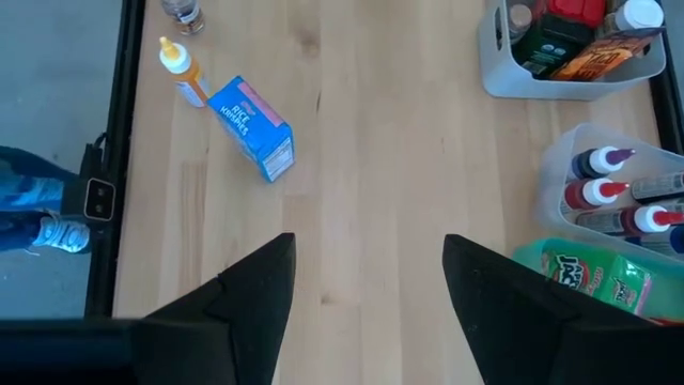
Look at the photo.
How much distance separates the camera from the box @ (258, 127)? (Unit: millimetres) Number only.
313
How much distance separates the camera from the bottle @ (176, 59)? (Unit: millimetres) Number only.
350
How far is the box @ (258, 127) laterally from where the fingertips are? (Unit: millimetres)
85 to the left
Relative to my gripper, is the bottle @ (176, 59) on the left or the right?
left
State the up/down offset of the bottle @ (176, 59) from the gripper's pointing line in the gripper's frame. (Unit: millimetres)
57 up
